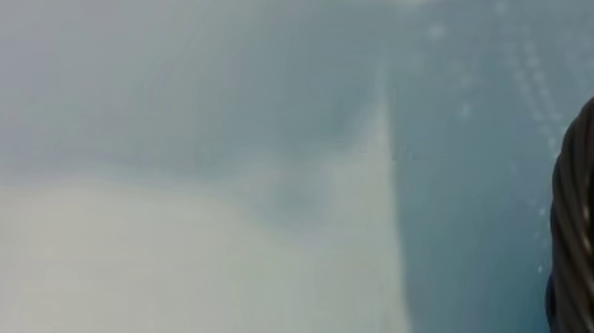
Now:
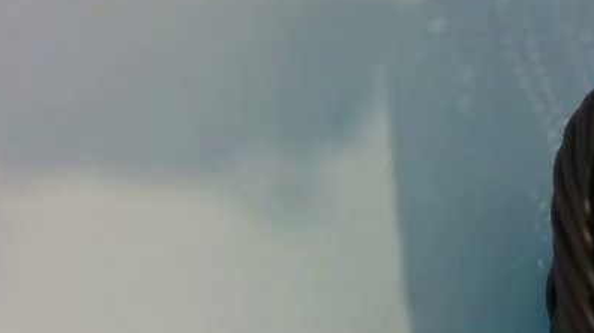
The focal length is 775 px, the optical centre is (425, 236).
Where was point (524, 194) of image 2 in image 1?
[523, 201]
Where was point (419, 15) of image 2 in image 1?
[418, 23]
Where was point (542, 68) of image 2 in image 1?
[541, 75]
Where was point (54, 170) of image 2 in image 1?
[55, 178]
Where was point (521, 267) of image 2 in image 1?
[520, 274]
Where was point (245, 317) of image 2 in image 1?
[245, 324]
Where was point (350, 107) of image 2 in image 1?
[349, 114]
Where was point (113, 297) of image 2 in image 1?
[113, 305]
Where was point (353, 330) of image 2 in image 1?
out of view
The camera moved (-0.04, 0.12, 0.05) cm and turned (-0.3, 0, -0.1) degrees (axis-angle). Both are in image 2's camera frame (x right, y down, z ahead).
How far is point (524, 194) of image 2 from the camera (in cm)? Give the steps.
In image 1: (523, 201)
Lens distortion: small
Corrected for the turn = (523, 201) rotated by (0.3, 0, 0.1) degrees = (523, 197)
Parallax in y = 197 − 194 = 3 px, too small to triangulate
Estimated depth ≈ 34.8 cm
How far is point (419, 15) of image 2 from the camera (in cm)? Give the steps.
In image 1: (418, 23)
Lens distortion: small
Corrected for the turn = (418, 23) rotated by (0.3, 0, 0.1) degrees = (418, 19)
Parallax in y = 19 − 15 = 4 px, too small to triangulate
Estimated depth ≈ 34.6 cm
